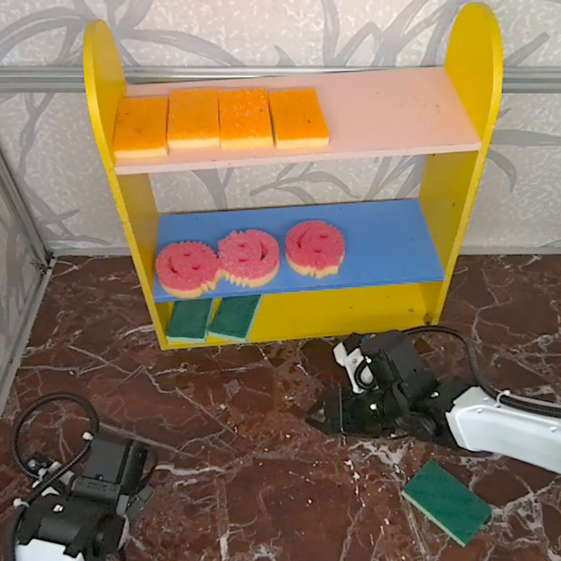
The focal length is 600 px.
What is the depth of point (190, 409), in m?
1.01
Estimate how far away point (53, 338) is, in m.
1.10
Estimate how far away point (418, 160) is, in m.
1.12
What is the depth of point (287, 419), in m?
0.99
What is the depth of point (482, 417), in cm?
63.1
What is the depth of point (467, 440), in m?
0.66
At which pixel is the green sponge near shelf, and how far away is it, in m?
(187, 321), 1.092 m
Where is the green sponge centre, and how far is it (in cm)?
(230, 318), 109.7 cm
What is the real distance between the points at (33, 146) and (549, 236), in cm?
104.0
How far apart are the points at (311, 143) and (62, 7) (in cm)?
44.8
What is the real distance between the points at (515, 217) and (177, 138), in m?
0.75
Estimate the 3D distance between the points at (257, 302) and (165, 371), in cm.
21.0
